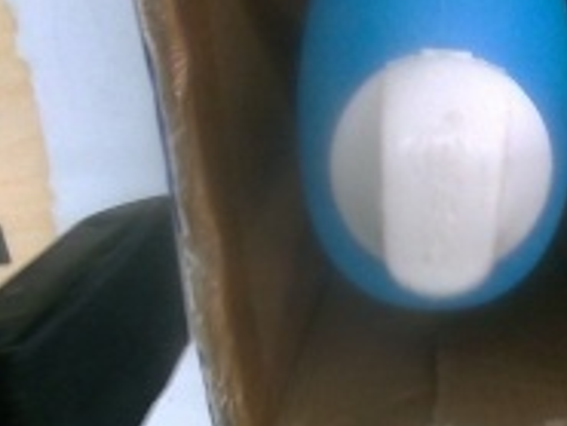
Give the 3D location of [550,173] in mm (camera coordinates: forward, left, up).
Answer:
(95, -40, 6)

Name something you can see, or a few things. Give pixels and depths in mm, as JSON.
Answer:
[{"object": "brown carton walls", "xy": [240, 145], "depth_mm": 166}, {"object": "blue bottle", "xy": [442, 10], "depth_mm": 99}, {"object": "white cap", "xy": [442, 179], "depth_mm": 88}]

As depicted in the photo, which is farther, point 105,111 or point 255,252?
point 105,111

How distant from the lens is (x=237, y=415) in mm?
153

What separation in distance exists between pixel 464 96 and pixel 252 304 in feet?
0.308

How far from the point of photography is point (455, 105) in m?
0.088

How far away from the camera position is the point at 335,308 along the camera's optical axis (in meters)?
0.218

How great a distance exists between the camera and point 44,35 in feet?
1.048

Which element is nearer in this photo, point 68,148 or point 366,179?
point 366,179

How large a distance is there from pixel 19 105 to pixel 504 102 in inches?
11.82

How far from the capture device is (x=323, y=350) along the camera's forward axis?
0.197 m

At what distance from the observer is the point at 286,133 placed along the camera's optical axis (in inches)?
8.20

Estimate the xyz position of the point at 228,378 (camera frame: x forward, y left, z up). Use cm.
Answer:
(15.1, 1.1, -3.6)

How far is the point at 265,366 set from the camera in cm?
17.2

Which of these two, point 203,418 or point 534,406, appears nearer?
point 534,406

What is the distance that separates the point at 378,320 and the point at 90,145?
0.602 ft

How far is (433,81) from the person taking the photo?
90mm

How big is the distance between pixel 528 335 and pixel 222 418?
8.0 centimetres
